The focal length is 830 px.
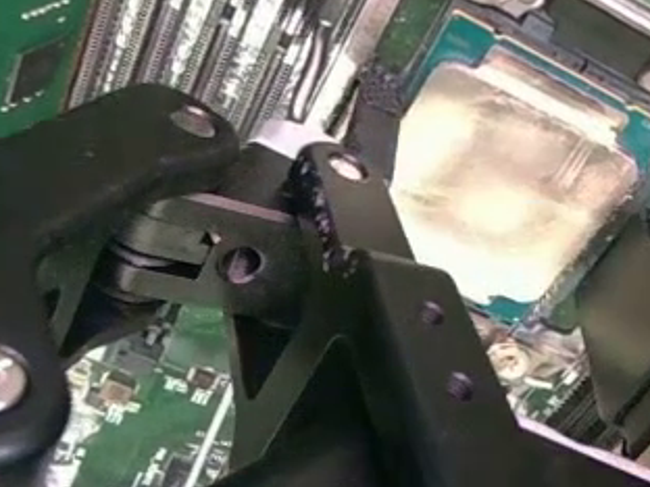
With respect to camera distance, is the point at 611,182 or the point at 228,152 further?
the point at 611,182

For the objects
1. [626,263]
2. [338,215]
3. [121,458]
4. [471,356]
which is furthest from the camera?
[121,458]

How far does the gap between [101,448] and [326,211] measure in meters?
0.137

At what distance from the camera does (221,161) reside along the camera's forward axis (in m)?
0.104

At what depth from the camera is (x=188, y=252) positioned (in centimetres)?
10.2

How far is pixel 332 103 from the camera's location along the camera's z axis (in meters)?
0.150

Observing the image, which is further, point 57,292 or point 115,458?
point 115,458

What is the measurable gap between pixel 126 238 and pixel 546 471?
54 mm

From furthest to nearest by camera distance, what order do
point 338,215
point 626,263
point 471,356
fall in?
point 626,263 → point 338,215 → point 471,356

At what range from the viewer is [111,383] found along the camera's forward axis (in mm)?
202

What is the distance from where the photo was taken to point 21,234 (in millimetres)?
78

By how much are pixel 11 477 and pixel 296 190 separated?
0.059 m

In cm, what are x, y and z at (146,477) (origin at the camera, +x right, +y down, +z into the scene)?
(-4.5, 6.0, 22.1)

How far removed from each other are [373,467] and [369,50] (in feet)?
0.287

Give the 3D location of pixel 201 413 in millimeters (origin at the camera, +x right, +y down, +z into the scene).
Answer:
(-29, 41, 205)

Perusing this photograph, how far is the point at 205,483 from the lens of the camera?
0.219 metres

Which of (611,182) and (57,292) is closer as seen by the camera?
(57,292)

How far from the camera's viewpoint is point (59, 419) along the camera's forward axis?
65 millimetres

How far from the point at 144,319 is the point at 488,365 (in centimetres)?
4.2

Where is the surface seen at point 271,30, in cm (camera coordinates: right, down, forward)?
(-0.9, -3.6, 14.4)

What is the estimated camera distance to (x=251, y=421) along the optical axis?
0.346 ft

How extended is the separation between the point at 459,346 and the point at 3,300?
4.1 centimetres

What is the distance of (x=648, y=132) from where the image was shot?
140mm
